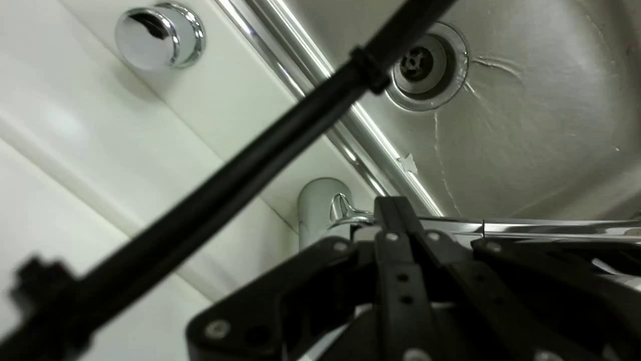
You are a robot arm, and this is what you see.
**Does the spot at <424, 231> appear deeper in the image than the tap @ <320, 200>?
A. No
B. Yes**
A

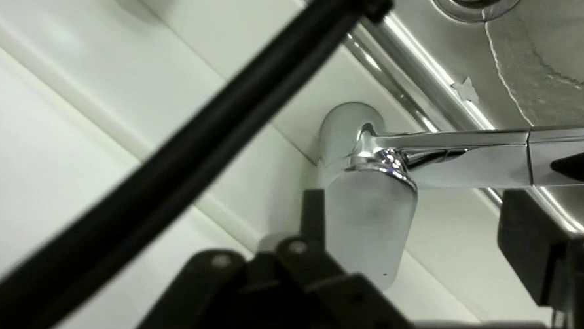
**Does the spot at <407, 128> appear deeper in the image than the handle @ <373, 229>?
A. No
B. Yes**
B

